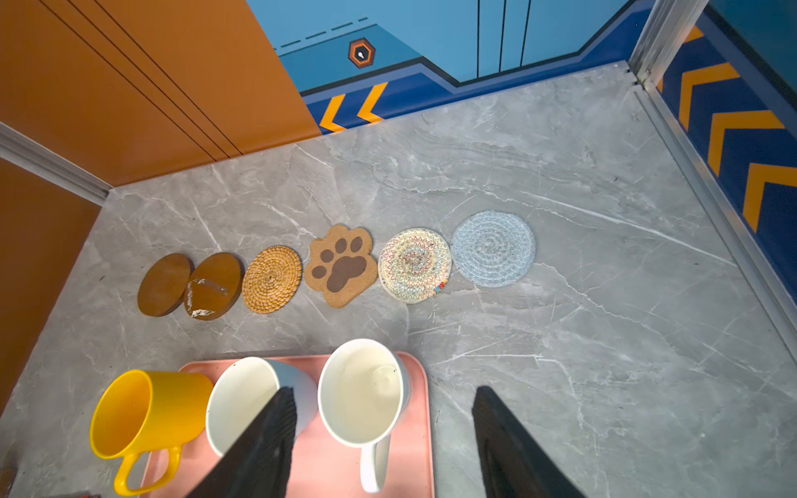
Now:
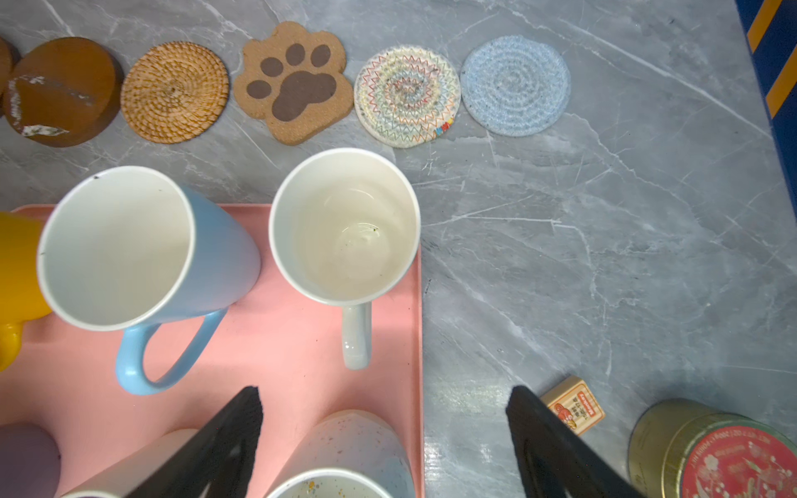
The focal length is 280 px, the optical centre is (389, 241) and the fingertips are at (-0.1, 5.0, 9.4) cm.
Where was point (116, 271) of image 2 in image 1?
[236, 417]
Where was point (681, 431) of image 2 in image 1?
out of view
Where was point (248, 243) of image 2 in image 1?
[310, 388]
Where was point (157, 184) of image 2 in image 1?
[259, 364]
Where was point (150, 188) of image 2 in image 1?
[255, 366]
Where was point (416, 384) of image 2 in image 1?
out of view
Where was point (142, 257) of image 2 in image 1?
[248, 405]
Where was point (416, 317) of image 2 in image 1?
[428, 445]
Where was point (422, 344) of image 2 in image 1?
[433, 471]
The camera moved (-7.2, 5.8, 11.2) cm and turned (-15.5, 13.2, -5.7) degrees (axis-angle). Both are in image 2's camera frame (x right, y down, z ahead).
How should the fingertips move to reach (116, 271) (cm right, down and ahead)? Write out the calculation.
Same point in image 1: (236, 417)
Lens distortion: small, but non-square pixels can throw off triangulation
Estimated depth ≈ 17.3 cm
Right of the camera = (x - centre x) * depth / focal length = (116 - 389) * 17.3 / 280 = -16.9 cm
Down from the camera = (y - centre y) * depth / focal length = (271 - 241) * 17.3 / 280 = 1.9 cm
From the fingertips = (right, down, depth) - fingertips = (-16.9, 1.9, 17.3) - (-0.1, 5.0, 9.4) = (-16.8, -3.1, 7.9) cm
Between the fingers? no
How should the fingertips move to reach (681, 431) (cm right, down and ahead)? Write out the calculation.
Same point in image 1: out of view, so can't triangulate
Estimated depth ≈ 19.8 cm
Right of the camera ≈ 20.7 cm
Down from the camera ≈ 12.6 cm
From the fingertips = (right, down, depth) - fingertips = (20.7, 12.6, 19.8) - (-0.1, 5.0, 9.4) = (20.8, 7.6, 10.4) cm
Between the fingers? no
